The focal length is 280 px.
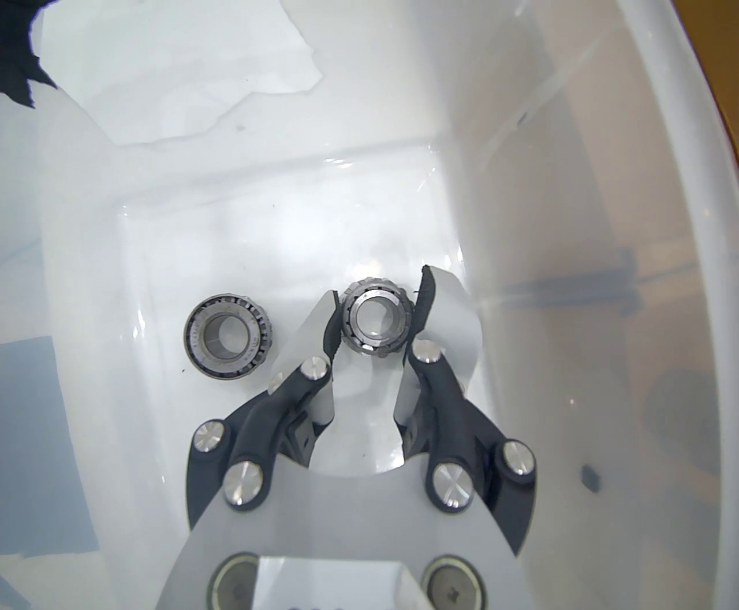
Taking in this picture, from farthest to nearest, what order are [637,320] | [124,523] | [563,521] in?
[124,523] > [563,521] > [637,320]

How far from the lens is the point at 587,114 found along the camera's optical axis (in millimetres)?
66

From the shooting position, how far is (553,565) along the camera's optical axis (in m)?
0.110

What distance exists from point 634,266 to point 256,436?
10.2 centimetres

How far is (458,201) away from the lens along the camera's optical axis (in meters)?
0.137

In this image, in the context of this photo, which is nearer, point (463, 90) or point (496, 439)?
point (496, 439)

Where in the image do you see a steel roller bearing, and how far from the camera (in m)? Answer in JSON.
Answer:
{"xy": [377, 324], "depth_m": 0.126}

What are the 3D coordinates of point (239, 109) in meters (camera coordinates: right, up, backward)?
(-0.063, 0.095, -0.139)

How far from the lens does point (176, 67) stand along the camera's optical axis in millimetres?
139

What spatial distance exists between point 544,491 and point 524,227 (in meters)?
0.112

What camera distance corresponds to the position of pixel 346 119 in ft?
0.458

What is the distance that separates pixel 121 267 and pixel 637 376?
0.206 meters

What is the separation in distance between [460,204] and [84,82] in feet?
0.705

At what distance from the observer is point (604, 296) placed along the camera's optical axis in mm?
73

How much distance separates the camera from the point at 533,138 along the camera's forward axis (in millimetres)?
85

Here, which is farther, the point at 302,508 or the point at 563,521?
the point at 563,521

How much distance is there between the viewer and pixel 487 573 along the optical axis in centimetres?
4.4

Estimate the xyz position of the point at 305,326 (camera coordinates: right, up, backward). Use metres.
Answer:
(-0.021, -0.012, -0.105)
